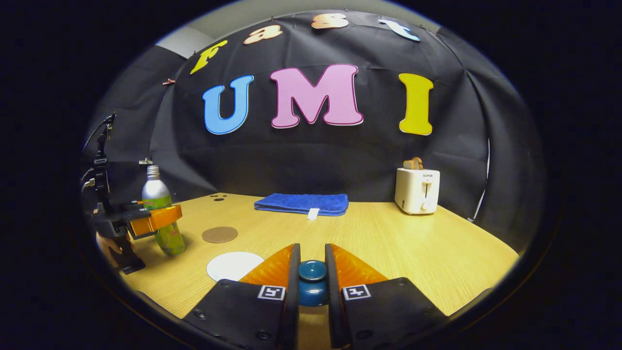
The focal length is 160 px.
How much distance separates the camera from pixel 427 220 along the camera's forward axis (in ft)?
1.00

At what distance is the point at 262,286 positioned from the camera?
0.06m

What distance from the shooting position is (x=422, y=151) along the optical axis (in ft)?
1.49

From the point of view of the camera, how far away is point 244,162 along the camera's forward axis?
629mm

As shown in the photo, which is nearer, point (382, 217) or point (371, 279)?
point (371, 279)

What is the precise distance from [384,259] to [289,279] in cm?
18.3

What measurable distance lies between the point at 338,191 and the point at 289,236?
0.33 m

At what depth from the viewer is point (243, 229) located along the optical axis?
322 mm

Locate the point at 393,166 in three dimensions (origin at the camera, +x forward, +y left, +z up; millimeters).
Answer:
(506, -295, 38)

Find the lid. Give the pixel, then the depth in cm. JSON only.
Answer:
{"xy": [312, 284], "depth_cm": 8.3}

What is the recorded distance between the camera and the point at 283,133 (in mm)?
555

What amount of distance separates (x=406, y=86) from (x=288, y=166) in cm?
56.4

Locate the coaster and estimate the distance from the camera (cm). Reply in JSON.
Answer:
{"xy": [220, 234], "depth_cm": 28.0}

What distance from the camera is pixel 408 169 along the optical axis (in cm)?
41.4

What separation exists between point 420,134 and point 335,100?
0.33 metres

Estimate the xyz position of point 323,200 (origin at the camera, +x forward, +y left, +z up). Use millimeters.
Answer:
(526, -43, -99)

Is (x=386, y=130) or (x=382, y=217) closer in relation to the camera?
(x=382, y=217)

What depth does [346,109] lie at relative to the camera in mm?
476

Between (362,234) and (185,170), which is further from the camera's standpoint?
(185,170)
